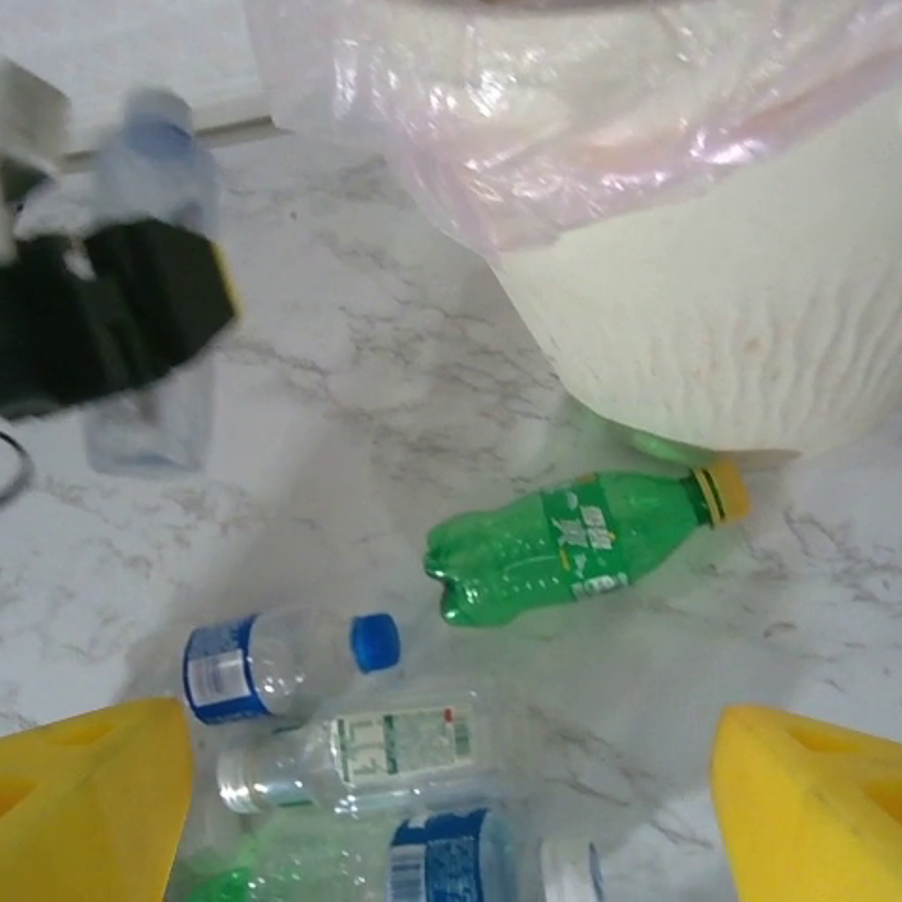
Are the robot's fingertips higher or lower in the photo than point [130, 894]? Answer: higher
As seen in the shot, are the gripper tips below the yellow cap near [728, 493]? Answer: yes
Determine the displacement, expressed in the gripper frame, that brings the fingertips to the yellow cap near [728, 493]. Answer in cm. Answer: 13.4 to the right, 9.4 down, 25.2 forward
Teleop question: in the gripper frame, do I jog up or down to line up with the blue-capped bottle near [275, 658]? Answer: down
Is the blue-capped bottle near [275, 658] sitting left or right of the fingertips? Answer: left
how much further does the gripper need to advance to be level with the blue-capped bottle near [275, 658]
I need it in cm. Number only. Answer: 24.2
